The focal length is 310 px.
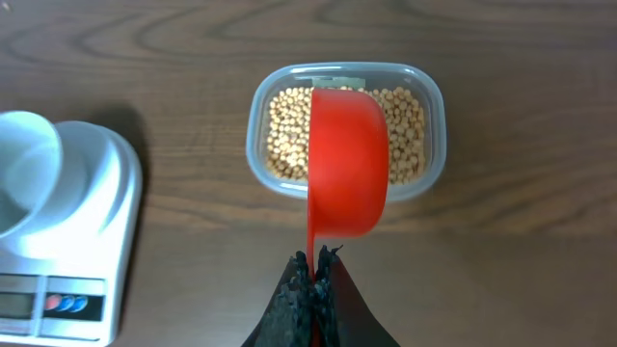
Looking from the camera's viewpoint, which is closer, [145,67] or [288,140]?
[288,140]

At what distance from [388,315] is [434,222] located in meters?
0.095

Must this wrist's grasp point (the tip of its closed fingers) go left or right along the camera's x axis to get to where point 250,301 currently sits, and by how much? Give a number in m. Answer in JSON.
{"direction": "left", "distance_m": 0.052}

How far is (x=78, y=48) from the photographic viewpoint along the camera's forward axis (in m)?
0.417

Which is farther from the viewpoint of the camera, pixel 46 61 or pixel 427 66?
pixel 46 61

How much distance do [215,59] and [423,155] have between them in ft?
0.898

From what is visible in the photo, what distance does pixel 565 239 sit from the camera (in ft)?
0.905

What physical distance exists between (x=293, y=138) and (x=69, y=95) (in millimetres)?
320

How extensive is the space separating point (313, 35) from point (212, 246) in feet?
0.878

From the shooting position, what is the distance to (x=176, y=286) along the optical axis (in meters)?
0.305

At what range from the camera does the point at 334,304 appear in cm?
6.6

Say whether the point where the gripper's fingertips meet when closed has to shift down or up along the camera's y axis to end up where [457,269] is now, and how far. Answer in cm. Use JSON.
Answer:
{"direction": "down", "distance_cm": 5.3}

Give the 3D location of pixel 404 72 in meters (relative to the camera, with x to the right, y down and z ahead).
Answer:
(0.084, -0.084, 0.265)

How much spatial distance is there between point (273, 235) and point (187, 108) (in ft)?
0.599

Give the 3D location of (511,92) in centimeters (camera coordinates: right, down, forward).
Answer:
(21.5, -8.4, 32.4)

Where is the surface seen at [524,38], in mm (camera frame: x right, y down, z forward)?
(242, -148, 341)

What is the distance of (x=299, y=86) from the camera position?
11.30 inches

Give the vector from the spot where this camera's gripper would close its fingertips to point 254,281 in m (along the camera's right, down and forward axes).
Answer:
(-0.048, 0.070, 0.202)

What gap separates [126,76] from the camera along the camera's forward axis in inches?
15.40

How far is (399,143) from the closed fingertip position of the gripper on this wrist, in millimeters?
197

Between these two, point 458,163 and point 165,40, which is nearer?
point 458,163

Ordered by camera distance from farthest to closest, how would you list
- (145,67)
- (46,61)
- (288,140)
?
(46,61), (145,67), (288,140)

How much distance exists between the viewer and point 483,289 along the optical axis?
0.890 feet

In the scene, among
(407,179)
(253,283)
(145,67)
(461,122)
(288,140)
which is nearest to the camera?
(407,179)

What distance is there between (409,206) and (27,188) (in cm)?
38.2

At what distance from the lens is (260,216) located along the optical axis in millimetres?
316

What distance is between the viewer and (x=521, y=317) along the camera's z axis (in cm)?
26.2
